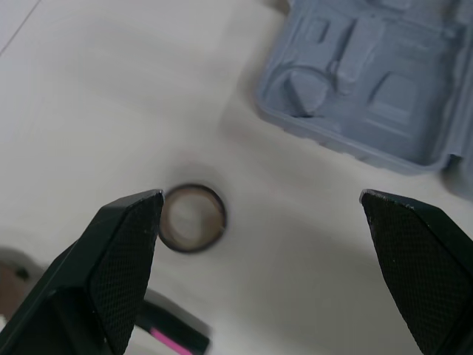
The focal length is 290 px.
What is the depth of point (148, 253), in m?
0.087
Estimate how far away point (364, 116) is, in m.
0.186
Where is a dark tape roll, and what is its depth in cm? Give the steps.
Location: (216, 225)
Opposite edges: (192, 184), (192, 252)
Span in the image = 252 - 184 = 68 px
True span: about 4.2 cm
Depth = focal length * true span / span in the image = 290 * 4.2 / 68 = 17.9 cm
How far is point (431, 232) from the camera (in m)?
0.067
